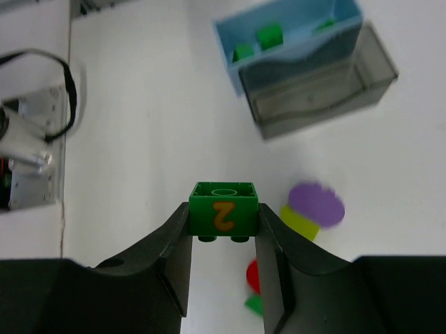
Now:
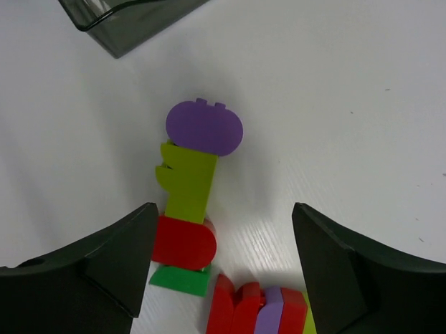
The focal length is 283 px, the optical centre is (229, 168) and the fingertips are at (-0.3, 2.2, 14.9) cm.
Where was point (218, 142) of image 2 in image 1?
[324, 216]
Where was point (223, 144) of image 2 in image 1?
[328, 218]
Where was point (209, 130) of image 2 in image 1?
[319, 207]
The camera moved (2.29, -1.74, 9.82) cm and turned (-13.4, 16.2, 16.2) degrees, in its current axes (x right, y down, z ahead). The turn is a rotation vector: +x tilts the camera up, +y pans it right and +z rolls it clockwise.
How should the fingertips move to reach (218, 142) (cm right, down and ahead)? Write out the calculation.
Same point in image 1: (324, 216)
Lens distortion: small
Without the rotation = (324, 216) rotated by (13.4, -16.2, -16.2) degrees = (241, 133)
Disparity in x = 241 - 218 = 23 px
Pixels from centre = 241 - 229 = 12 px
Depth = (focal length · move right - pixels from centre · move ahead) / disparity = (283 · 2.29 - 12 · 9.82) / 23 = (648.07 - 117.84) / 23 = 530.23 / 23 = 23.1 cm
Right of the camera = (x - centre x) · depth / focal length = (218 - 229) · 23.1 / 283 = -0.9 cm
Down from the camera = (y - centre y) · depth / focal length = (142 - 168) · 23.1 / 283 = -2.1 cm
Offset = (right, down, depth) - fingertips = (-0.9, -2.1, 23.1) - (-0.3, 2.2, 14.9) = (-0.6, -4.3, 8.2) cm
Between the fingers? no
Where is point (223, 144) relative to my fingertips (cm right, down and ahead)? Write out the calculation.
Same point in image 1: (328, 218)
Lens distortion: small
Without the rotation = (328, 218) rotated by (13.4, -16.2, -16.2) degrees = (245, 134)
Disparity in x = 245 - 223 = 22 px
Pixels from centre = 245 - 229 = 16 px
Depth = (focal length · move right - pixels from centre · move ahead) / disparity = (283 · 2.29 - 16 · 9.82) / 22 = (648.07 - 157.12) / 22 = 490.95 / 22 = 22.3 cm
Right of the camera = (x - centre x) · depth / focal length = (223 - 229) · 22.3 / 283 = -0.5 cm
Down from the camera = (y - centre y) · depth / focal length = (144 - 168) · 22.3 / 283 = -1.9 cm
Offset = (right, down, depth) - fingertips = (-0.5, -1.9, 22.3) - (-0.3, 2.2, 14.9) = (-0.2, -4.1, 7.4) cm
Between the fingers? no
